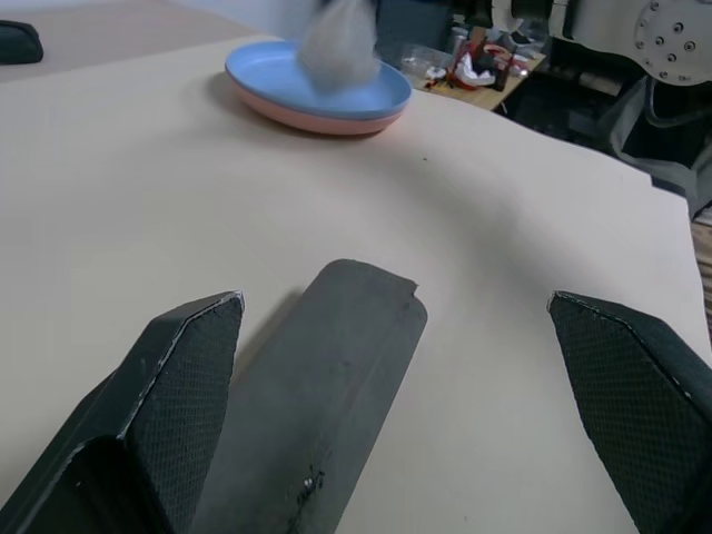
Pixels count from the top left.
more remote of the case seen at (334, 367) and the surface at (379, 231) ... The surface at (379, 231)
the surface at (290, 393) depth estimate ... 15.6 centimetres
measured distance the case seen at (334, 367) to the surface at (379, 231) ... 15.1 centimetres
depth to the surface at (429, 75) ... 110.7 centimetres
